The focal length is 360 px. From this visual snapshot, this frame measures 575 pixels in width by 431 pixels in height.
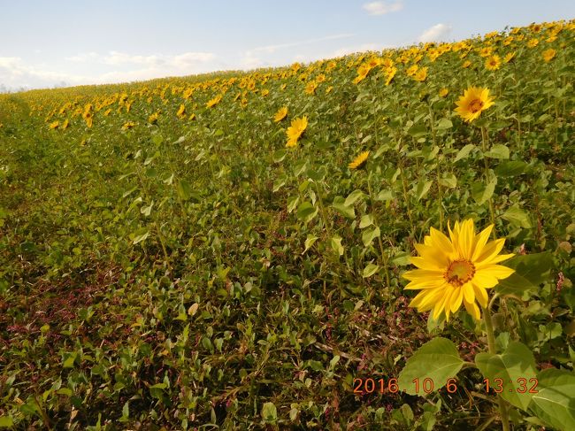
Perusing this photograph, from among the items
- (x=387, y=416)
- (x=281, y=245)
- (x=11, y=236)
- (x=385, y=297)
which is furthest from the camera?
(x=11, y=236)

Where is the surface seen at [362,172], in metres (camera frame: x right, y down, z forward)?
(0.73, -0.43, 3.54)

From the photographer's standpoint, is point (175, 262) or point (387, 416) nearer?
point (387, 416)

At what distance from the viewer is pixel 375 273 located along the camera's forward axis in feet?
7.72

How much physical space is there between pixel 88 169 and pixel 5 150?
108 inches

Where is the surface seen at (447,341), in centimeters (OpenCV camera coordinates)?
(49, 39, 111)

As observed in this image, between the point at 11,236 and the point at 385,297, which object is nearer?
the point at 385,297

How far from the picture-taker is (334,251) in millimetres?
2404

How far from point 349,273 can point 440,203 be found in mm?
718

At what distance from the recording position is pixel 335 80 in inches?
296

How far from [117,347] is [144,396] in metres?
0.42

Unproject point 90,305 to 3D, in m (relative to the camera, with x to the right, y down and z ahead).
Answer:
(-1.41, 0.65, 2.59)

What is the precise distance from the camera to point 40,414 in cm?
180

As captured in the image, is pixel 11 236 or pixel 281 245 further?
pixel 11 236

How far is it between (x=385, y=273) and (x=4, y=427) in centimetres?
220

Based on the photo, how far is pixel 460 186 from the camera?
301cm

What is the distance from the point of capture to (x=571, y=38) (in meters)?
6.08

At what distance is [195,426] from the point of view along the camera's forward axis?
1.71m

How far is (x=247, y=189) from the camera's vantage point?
3664mm

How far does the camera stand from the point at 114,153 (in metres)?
5.87

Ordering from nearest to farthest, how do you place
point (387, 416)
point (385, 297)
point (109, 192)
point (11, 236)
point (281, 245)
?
point (387, 416) < point (385, 297) < point (281, 245) < point (11, 236) < point (109, 192)

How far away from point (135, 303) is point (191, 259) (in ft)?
1.61

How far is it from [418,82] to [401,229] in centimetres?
321
